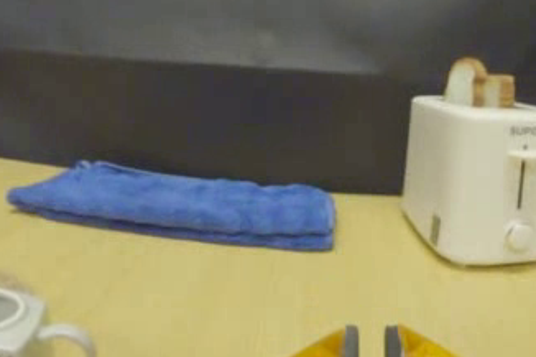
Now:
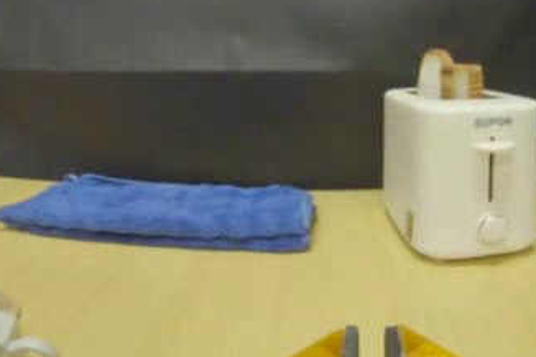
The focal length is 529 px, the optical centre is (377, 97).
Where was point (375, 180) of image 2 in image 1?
[395, 185]
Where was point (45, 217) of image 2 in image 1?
[59, 202]
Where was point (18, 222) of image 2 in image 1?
[30, 206]
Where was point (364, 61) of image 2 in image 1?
[392, 66]
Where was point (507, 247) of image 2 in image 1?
[531, 255]
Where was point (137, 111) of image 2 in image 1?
[157, 101]
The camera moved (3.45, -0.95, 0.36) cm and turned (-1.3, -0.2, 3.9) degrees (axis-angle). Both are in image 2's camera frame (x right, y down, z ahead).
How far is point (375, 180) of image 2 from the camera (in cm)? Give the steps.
Same point in image 1: (395, 185)
Lens distortion: too large to triangulate
Depth by eye ≈ 72.4 cm
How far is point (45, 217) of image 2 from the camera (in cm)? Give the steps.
Same point in image 1: (59, 202)
Lens distortion: too large to triangulate
Depth by eye ≈ 49.0 cm
